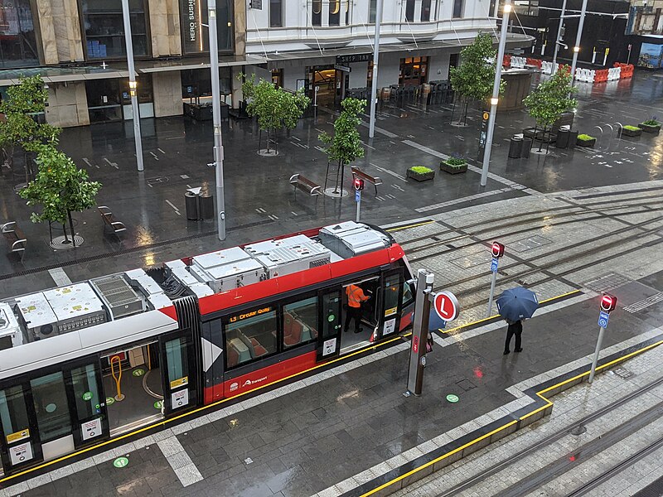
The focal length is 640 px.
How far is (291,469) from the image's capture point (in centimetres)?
1295

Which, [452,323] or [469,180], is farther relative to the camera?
[469,180]

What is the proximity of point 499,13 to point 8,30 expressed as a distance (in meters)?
41.5

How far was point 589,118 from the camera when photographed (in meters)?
44.2

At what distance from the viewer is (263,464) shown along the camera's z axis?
42.8 ft

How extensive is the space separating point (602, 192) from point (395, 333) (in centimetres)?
1772

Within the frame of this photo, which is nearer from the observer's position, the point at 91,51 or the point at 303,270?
the point at 303,270

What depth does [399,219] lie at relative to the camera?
25797mm

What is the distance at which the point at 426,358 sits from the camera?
16172 millimetres

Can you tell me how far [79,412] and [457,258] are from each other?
13994 millimetres

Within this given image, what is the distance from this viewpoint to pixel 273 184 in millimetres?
29125

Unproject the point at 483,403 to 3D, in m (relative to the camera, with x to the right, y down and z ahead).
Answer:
(3.58, 3.65, 15.08)

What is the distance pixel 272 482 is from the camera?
12602 mm

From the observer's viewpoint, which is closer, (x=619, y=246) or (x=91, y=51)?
(x=619, y=246)

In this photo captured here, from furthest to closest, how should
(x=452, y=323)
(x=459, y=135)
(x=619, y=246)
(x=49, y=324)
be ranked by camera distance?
(x=459, y=135)
(x=619, y=246)
(x=452, y=323)
(x=49, y=324)

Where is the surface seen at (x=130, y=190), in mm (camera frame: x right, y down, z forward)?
(-8678, -2487, 27688)

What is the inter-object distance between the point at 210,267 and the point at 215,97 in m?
9.30

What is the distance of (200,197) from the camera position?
80.4 ft

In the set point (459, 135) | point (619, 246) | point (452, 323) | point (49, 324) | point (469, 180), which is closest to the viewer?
point (49, 324)

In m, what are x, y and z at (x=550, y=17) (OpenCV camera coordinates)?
(22.86, -24.07, 66.88)

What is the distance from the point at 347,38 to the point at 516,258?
26.0 meters

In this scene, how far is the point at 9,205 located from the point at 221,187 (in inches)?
367

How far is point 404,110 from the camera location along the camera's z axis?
4469cm
